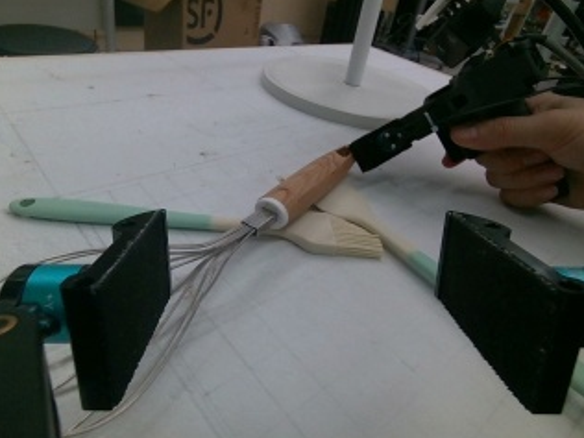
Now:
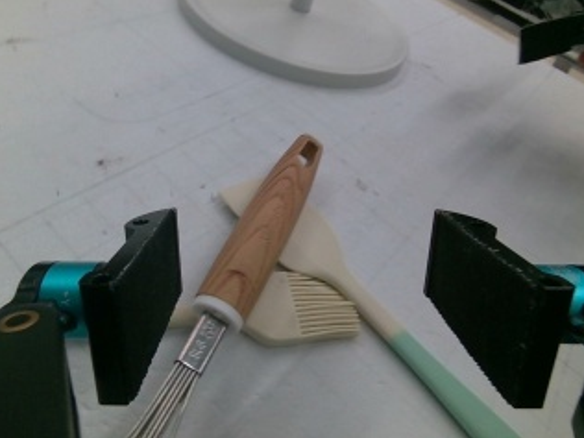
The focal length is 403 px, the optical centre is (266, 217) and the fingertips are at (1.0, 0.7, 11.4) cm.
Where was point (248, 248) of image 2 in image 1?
[293, 180]
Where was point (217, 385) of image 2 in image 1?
[268, 263]
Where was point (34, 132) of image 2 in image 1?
[162, 136]
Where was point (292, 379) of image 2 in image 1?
[329, 273]
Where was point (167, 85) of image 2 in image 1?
[250, 121]
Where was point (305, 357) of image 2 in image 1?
[340, 263]
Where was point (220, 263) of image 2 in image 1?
[275, 187]
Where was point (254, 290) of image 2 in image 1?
[297, 203]
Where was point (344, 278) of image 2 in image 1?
[371, 221]
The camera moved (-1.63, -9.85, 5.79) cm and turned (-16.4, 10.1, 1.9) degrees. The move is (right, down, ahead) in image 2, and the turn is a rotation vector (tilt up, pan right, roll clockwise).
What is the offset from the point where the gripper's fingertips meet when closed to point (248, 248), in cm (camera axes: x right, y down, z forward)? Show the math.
In image 1: (293, 180)
Lens distortion: small
Without the rotation = (293, 180) rotated by (16.4, -10.1, -1.9) degrees = (217, 57)
Disparity in y = 57 − 248 = -191 px
Pixels from centre = 57 − 217 = -160 px
Depth = (focal length × move down − pixels from centre × move ahead) ÷ disparity = (403 × (-9.85) − (-160) × 5.79) ÷ (-191) = (-3969.55 − (-926.4)) ÷ (-191) = -3043.15 ÷ (-191) = 15.9 cm
Right of the camera = (x − centre x) × depth ÷ focal length = (248 − 266) × 15.9 ÷ 403 = -0.7 cm
Down from the camera = (y − centre y) × depth ÷ focal length = (248 − 217) × 15.9 ÷ 403 = 1.2 cm
From the fingertips = (right, down, depth) − fingertips = (-0.7, 1.2, 15.9) − (1.0, 0.7, 11.4) = (-1.7, 0.5, 4.5) cm
Between the fingers? no
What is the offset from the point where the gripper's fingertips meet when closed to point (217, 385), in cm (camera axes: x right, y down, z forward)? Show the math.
In image 1: (268, 263)
Lens distortion: small
Without the rotation = (268, 263) rotated by (16.4, -10.1, -1.9) degrees = (195, 147)
Disparity in y = 147 − 385 = -238 px
Pixels from centre = 147 − 217 = -70 px
Depth = (focal length × move down − pixels from centre × move ahead) ÷ disparity = (403 × (-9.85) − (-70) × 5.79) ÷ (-238) = (-3969.55 − (-405.3)) ÷ (-238) = -3564.25 ÷ (-238) = 15.0 cm
Right of the camera = (x − centre x) × depth ÷ focal length = (217 − 266) × 15.0 ÷ 403 = -1.8 cm
Down from the camera = (y − centre y) × depth ÷ focal length = (385 − 217) × 15.0 ÷ 403 = 6.3 cm
From the fingertips = (right, down, depth) − fingertips = (-1.8, 6.3, 15.0) − (1.0, 0.7, 11.4) = (-2.8, 5.6, 3.6) cm
Between the fingers? no
